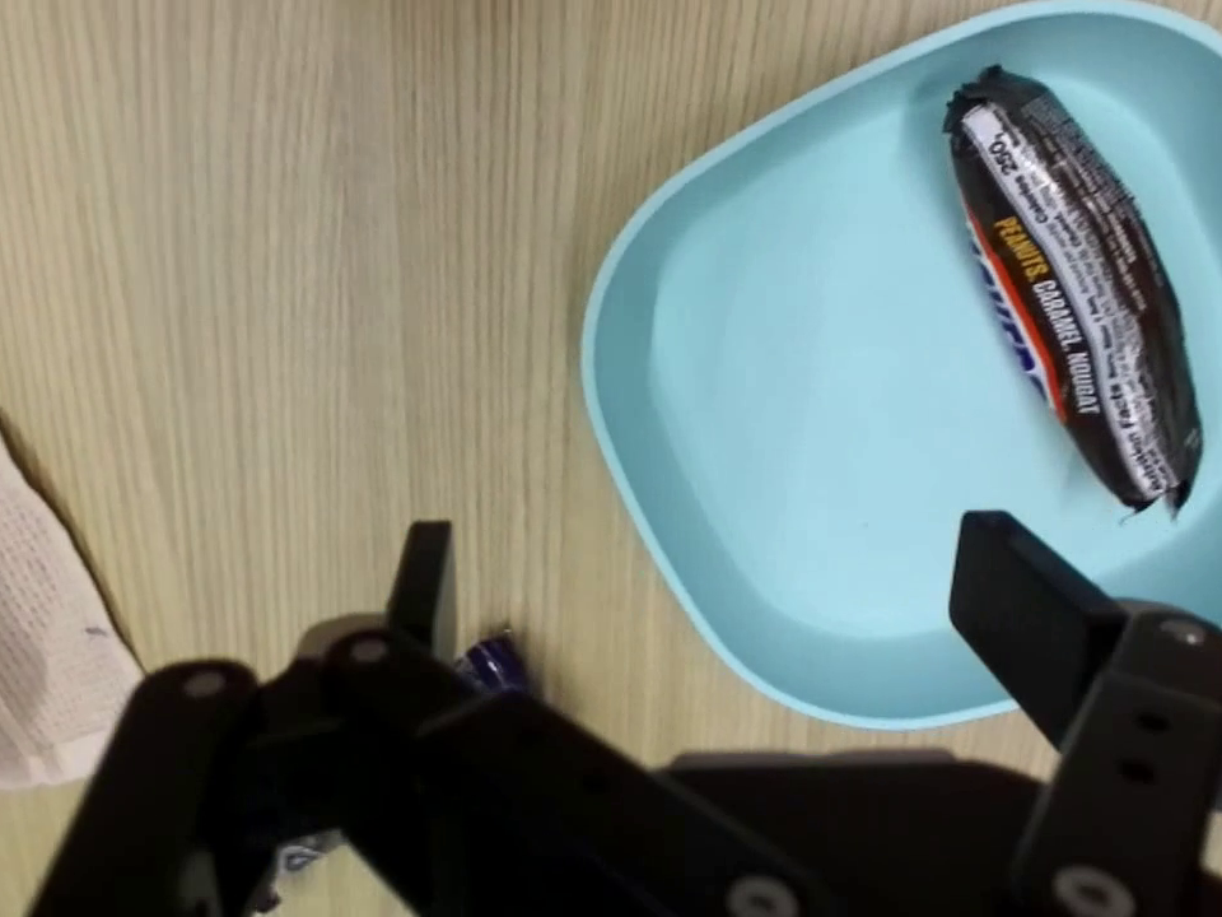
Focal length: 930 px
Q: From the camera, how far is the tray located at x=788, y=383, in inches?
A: 11.2 inches
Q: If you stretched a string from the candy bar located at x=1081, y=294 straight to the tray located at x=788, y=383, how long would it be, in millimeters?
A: 80 millimeters
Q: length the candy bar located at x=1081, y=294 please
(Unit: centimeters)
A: 13.0 centimeters
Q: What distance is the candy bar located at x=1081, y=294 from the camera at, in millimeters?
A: 238 millimeters
